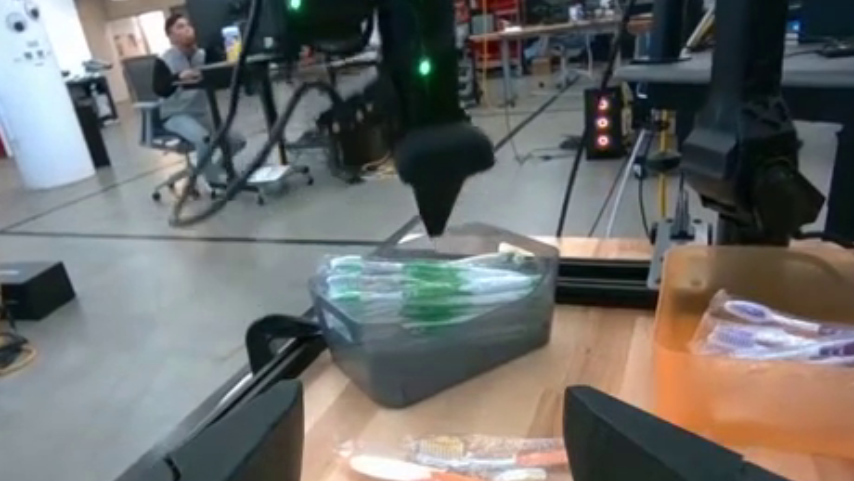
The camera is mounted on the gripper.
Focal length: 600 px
Query: Estimate the camera's range to the grey tray at (435, 340). (in cm) A rough figure will do. Reply in plain English.
Result: 48 cm.
